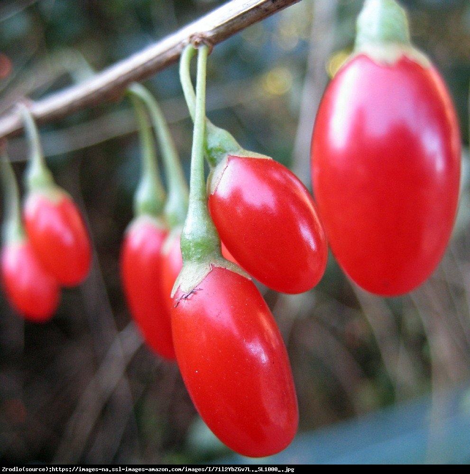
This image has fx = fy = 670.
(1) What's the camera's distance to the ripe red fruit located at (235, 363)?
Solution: 5.9 cm from the camera.
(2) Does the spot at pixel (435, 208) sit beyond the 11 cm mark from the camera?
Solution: no
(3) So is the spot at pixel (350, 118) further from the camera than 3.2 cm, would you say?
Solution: yes
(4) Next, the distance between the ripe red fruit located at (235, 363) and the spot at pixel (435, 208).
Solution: Estimated: 2.3 cm.
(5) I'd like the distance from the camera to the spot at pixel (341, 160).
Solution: The camera is 6.3 cm from the spot at pixel (341, 160).
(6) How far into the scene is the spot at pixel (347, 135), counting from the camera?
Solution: Close to 6.3 cm.
